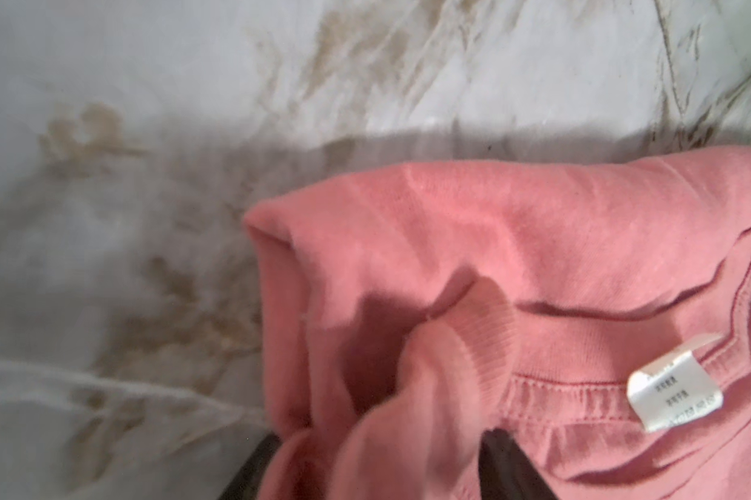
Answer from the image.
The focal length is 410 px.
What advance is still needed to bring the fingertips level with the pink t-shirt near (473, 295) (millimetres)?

19 mm

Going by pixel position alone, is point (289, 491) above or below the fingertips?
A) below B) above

A

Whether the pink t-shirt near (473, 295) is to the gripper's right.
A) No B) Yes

B

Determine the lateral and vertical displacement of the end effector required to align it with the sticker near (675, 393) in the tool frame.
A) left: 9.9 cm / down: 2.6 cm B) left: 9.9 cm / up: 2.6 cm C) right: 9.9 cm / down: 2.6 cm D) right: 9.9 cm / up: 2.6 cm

C

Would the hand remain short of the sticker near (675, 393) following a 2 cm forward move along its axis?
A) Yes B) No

A

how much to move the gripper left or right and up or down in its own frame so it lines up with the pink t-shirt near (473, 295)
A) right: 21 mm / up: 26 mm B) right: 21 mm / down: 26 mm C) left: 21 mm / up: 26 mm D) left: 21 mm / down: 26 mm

A

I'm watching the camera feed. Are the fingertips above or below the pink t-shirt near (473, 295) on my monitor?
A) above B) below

B

